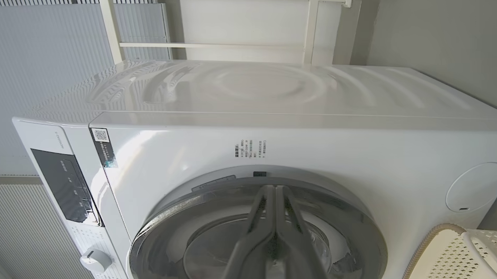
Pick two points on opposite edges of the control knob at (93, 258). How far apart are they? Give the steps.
Actual span ≈ 5.2 cm
Opposite edges: (86, 251), (106, 269)
Apparent span = sqrt((106 - 86)^2 + (269 - 251)^2) = 27 px
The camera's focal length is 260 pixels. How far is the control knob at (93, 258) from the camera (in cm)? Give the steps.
Distance = focal length * actual span / apparent span = 260 * 5.2 / 27 = 50.1 cm
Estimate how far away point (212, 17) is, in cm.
96.9
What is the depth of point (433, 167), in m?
0.389
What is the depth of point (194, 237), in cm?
43.2
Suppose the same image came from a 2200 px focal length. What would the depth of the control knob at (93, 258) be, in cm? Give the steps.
Distance = focal length * actual span / apparent span = 2200 * 5.2 / 27 = 423.7 cm
